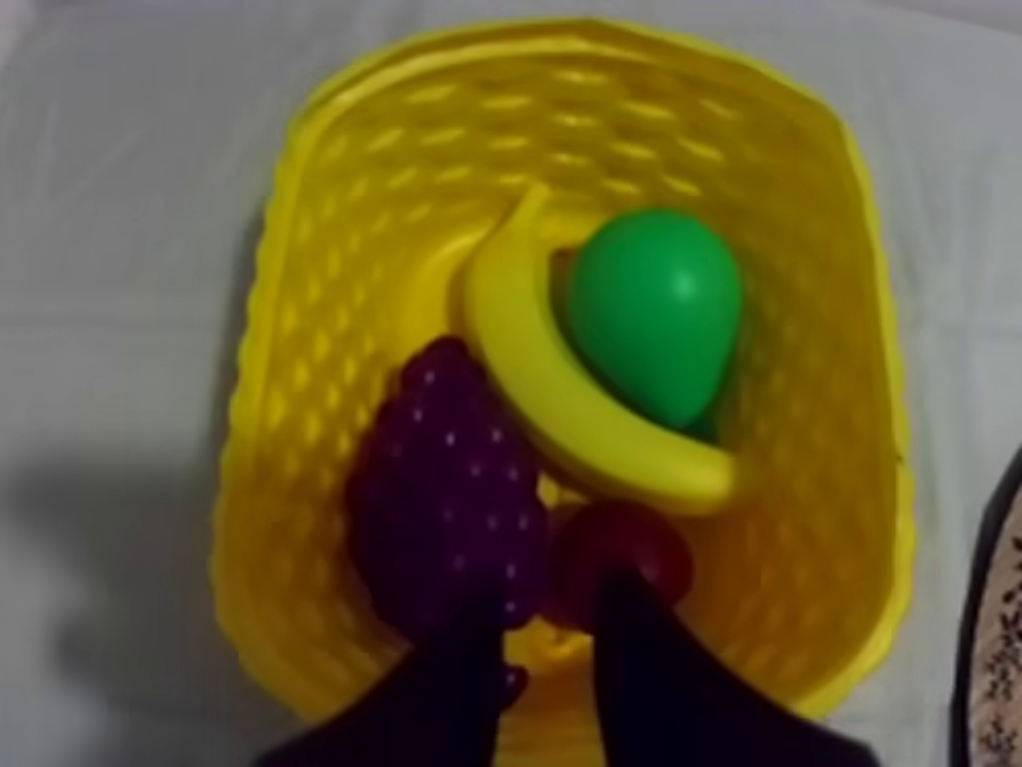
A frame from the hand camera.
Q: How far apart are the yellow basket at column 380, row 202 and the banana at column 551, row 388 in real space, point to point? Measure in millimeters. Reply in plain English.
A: Between the yellow basket at column 380, row 202 and the banana at column 551, row 388, the distance is 99 millimeters.
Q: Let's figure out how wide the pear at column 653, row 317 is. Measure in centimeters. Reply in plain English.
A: The true width of the pear at column 653, row 317 is 6.8 centimeters.
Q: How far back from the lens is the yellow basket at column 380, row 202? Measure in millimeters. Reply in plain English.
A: Looking through the camera, the yellow basket at column 380, row 202 is about 301 millimeters away.
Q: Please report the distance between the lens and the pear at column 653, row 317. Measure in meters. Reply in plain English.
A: The pear at column 653, row 317 is at a depth of 0.286 meters.
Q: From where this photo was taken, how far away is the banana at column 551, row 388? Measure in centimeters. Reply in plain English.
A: From where the picture was taken, the banana at column 551, row 388 is about 29.2 centimeters away.
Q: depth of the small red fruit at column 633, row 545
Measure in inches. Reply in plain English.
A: Relative to the camera, the small red fruit at column 633, row 545 sits at a depth of 10.6 inches.
